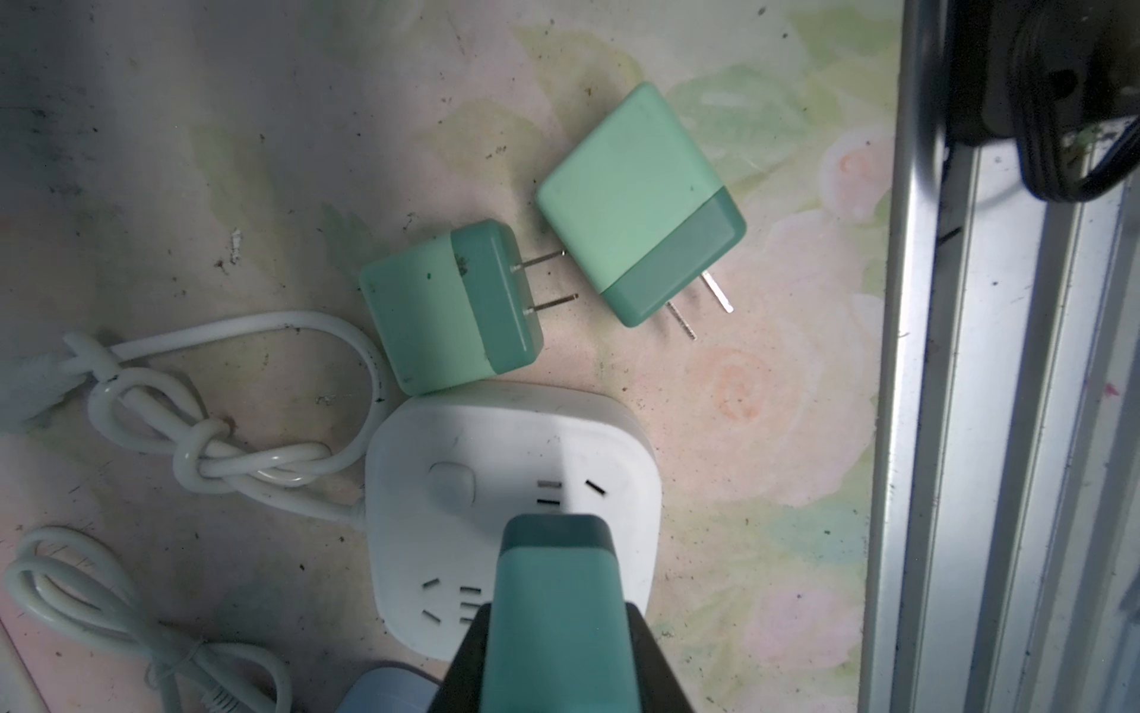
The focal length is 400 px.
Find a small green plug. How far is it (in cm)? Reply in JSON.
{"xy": [450, 309], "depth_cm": 11.7}
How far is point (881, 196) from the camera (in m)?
0.12
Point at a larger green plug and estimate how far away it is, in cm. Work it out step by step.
Location: (636, 204)
Endpoints: (587, 137), (694, 279)
Size in pixels = sqrt((694 - 587)^2 + (279 - 137)^2) = 178 px
Physical size: about 4.5 cm
Distance = focal length * physical size / size in pixels = 400 * 4.5 / 178 = 10.1 cm
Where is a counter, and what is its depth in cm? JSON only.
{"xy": [772, 432], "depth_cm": 14.6}
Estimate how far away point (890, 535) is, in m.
0.15
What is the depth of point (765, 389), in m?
0.14
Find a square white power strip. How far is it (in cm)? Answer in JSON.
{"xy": [468, 443], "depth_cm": 12.3}
